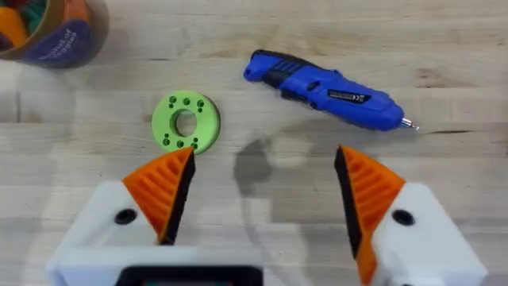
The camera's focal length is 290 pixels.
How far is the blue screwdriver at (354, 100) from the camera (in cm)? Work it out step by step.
True span ≈ 22.5 cm
Endpoints: (250, 61), (412, 122)
Span in the image = √((412 - 250)² + (122 - 61)²) = 173 px
Depth = focal length · true span / span in the image = 290 · 22.5 / 173 = 37.7 cm
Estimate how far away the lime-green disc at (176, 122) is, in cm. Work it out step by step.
True span ≈ 9.1 cm
Endpoints: (152, 122), (219, 122)
Span in the image = 219 - 152 = 67 px
Depth = focal length · true span / span in the image = 290 · 9.1 / 67 = 39.4 cm
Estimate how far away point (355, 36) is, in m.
0.392
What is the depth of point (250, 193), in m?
0.396
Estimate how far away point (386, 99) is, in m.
0.347
